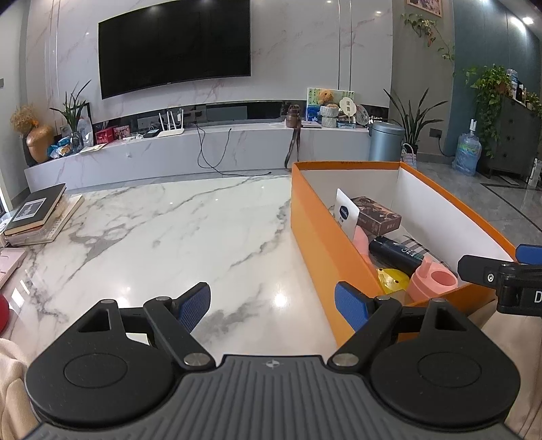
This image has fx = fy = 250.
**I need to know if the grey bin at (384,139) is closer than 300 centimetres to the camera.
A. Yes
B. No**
A.

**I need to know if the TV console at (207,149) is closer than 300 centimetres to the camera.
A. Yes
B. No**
A.

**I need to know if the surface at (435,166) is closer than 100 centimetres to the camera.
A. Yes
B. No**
B.

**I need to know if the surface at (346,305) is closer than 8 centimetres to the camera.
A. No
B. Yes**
A.

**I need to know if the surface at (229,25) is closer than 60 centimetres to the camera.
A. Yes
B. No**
B.

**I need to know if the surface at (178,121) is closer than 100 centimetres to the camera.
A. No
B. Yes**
A.

